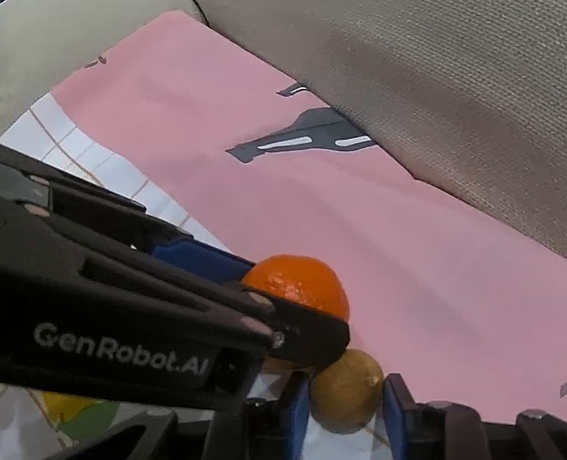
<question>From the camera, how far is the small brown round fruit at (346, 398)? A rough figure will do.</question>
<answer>13 cm</answer>
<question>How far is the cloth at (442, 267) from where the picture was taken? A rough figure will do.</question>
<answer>19 cm</answer>
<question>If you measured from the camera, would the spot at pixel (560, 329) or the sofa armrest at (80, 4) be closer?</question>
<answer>the spot at pixel (560, 329)</answer>
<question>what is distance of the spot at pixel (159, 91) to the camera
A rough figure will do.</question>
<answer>31 cm</answer>
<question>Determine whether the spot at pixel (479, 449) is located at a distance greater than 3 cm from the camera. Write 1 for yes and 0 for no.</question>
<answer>1</answer>
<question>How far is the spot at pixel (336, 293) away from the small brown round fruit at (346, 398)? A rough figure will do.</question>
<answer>4 cm</answer>
